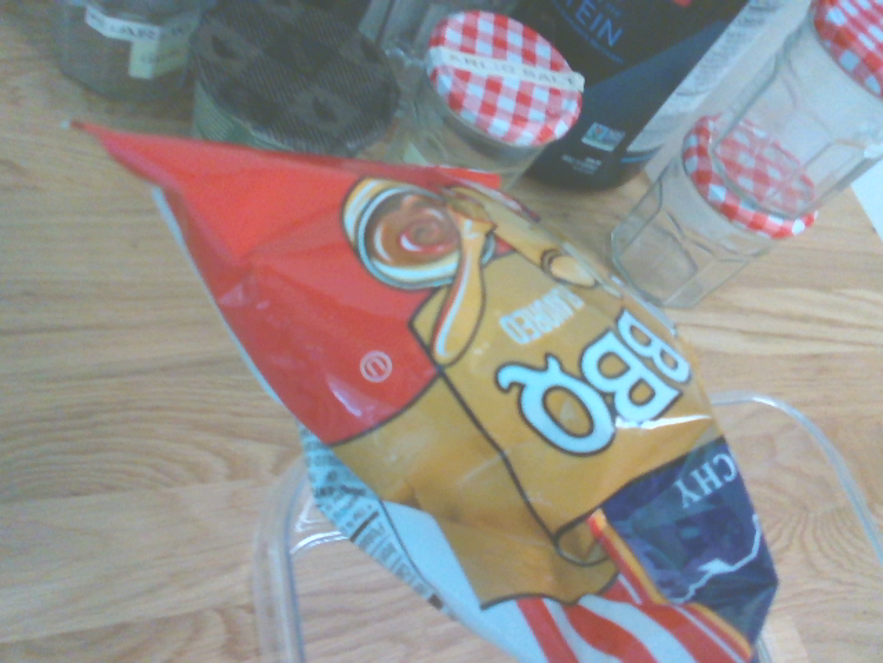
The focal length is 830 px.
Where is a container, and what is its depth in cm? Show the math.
Position in the image: (498, 93)
Endpoints: (423, 79), (565, 131)
Size in the image = √((565 - 423)² + (131 - 79)²) = 151 px
Real size ≈ 7.1 cm
Depth = focal length × real size / size in the image = 830 × 7.1 / 151 = 39.0 cm
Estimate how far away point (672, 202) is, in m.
0.450
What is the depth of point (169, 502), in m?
0.338
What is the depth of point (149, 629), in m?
0.312
